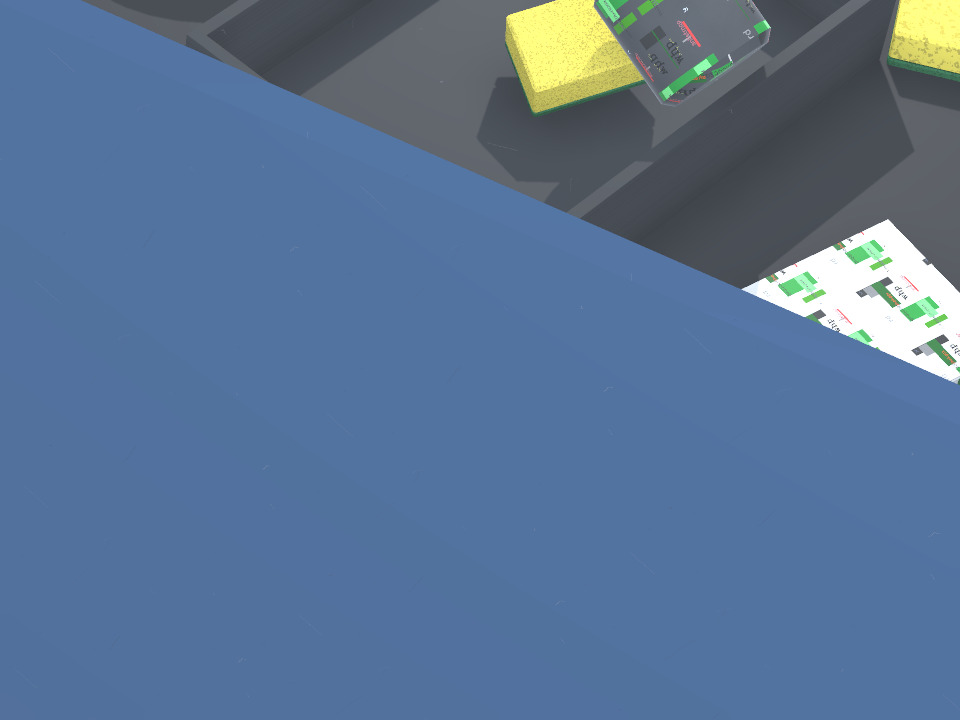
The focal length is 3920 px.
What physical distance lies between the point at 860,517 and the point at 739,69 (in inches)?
35.71

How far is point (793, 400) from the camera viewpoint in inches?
63.36

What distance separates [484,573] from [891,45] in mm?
843

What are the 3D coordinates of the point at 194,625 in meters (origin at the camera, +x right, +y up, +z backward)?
(-0.139, -0.129, -1.911)

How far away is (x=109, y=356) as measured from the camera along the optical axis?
1.796m

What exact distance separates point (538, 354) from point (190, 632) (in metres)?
0.333

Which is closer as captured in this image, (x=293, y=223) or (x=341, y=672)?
(x=293, y=223)

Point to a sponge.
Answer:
[566, 56]

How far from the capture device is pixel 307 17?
96.73 inches

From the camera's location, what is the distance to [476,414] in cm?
170.7

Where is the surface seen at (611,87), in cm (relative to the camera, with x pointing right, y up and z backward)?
(8.2, 17.1, -245.7)

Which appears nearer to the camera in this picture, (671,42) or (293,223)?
(293,223)

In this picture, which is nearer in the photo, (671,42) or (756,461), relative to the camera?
(756,461)

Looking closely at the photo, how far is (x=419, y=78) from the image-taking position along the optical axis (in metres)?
2.471

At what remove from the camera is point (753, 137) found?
2.447m

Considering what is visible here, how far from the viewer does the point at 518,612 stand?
1788 mm

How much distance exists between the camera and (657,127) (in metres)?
2.468

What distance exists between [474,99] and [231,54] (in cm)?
17.9
